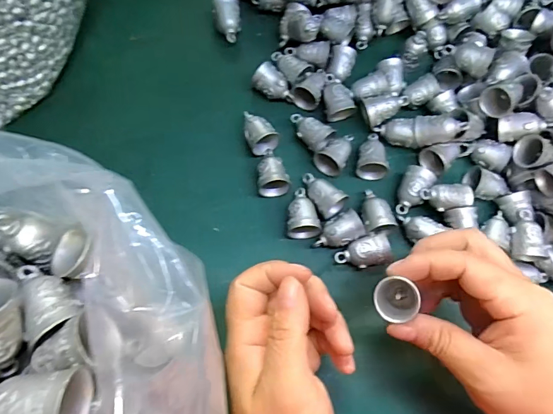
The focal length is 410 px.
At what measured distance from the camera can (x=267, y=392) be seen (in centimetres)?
19.0

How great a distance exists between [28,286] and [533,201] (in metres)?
0.34

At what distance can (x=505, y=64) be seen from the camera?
32.8 cm

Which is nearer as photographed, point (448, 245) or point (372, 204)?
point (448, 245)

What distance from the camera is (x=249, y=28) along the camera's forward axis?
1.217 feet

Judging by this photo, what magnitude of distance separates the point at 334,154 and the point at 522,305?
16.3 cm

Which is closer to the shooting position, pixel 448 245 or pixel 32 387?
pixel 32 387

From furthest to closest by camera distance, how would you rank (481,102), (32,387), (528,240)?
(481,102) → (528,240) → (32,387)

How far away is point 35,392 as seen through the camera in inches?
5.09

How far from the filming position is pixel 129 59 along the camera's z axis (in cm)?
35.3

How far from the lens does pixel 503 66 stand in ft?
1.07

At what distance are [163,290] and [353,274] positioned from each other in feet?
0.64

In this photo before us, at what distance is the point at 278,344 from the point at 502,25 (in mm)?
328

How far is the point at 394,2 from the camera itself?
1.137ft

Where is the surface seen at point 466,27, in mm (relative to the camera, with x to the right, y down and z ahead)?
(170, -160, 364)

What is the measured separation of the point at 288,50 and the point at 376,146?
11.9 cm

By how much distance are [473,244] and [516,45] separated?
0.662ft

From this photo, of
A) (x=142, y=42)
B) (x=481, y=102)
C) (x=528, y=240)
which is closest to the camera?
(x=528, y=240)

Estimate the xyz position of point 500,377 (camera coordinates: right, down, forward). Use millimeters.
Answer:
(112, 85, 204)

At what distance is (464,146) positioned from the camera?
33.9 cm

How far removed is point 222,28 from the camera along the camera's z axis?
359 mm

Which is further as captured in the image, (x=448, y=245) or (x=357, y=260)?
(x=357, y=260)

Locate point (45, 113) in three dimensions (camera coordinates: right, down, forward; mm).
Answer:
(-188, -76, 331)
